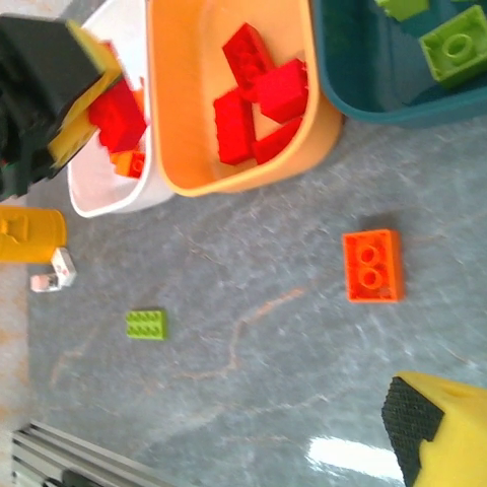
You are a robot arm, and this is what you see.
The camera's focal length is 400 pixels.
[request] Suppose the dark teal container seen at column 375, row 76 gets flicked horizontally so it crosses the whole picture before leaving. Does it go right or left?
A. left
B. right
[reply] A
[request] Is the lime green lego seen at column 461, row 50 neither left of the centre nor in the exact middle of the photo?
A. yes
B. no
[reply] A
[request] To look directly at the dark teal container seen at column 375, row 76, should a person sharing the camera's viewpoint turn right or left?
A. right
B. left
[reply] A
